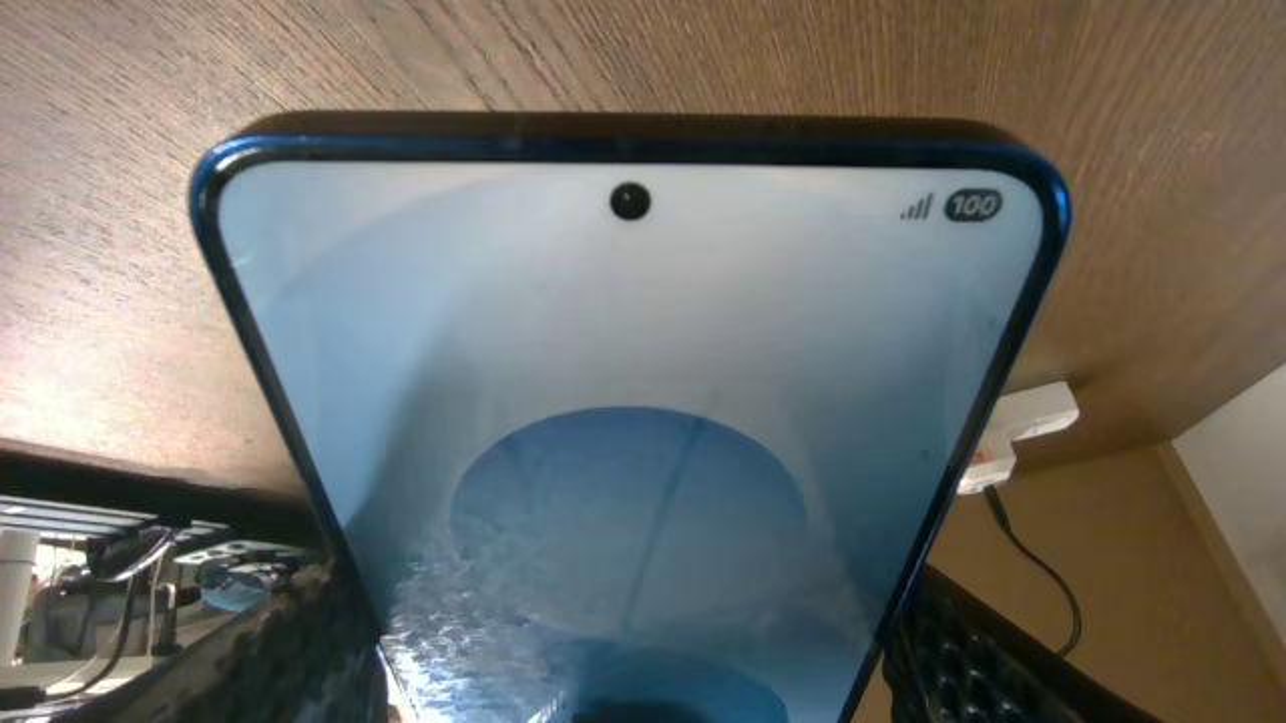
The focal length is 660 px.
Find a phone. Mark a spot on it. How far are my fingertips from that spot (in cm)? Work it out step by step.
Where the fingertips would meet: at (637, 594), depth: about 9.5 cm
Phone: at (631, 334), depth: about 6.3 cm
Ahead = object depth - fingertip depth = 6.3 - 9.5 = -3.2 cm
Right of the fingertips: about 0.0 cm
Down from the fingertips: about -3.6 cm
Distance = sqrt(ahead^2 + right^2 + down^2) = sqrt((-3.2)^2 + 0.0^2 + (-3.6)^2) = 4.8 cm
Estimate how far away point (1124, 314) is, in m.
0.384
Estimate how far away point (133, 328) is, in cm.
24.0
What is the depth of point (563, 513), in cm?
7.6
